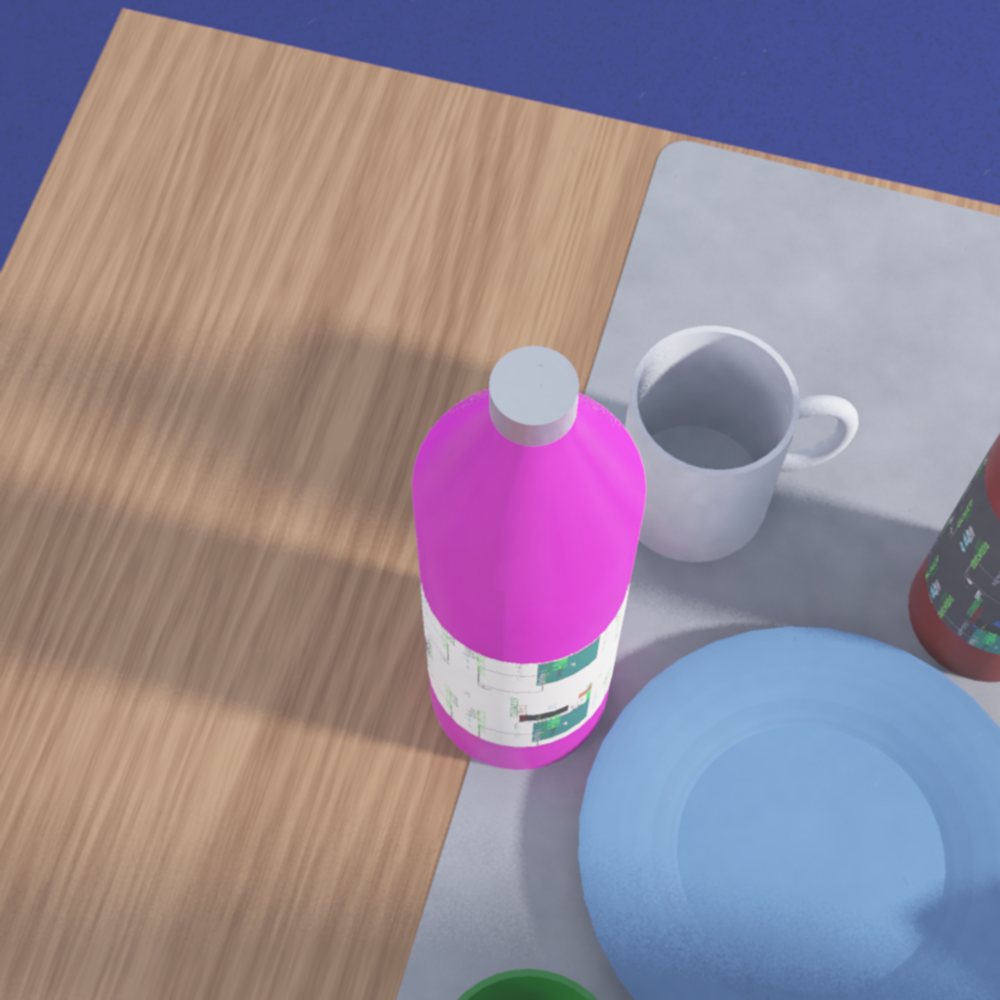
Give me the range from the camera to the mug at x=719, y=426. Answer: 36.0 in
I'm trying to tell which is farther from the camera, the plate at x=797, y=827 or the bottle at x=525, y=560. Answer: the plate
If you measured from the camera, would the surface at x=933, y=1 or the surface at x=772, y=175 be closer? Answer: the surface at x=772, y=175
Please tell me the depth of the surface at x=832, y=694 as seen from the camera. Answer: 33.6 in
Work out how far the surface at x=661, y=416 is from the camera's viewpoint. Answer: 35.5 in
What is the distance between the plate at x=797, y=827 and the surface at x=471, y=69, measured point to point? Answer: 53.4 in
